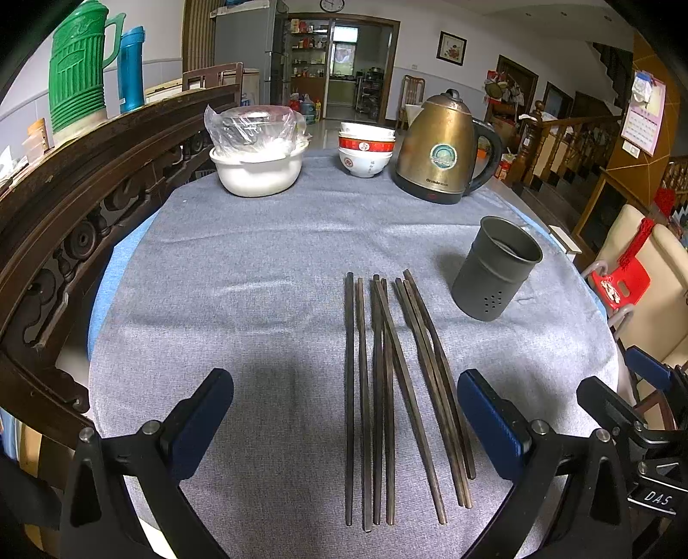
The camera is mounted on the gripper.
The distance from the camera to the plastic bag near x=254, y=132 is 33 cm.
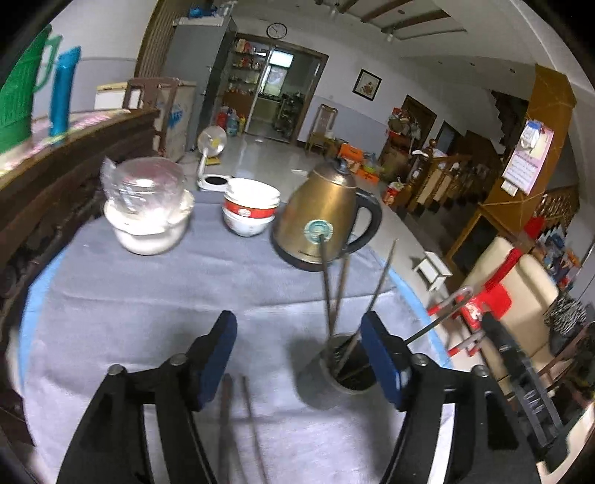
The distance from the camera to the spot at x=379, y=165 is 421 cm.
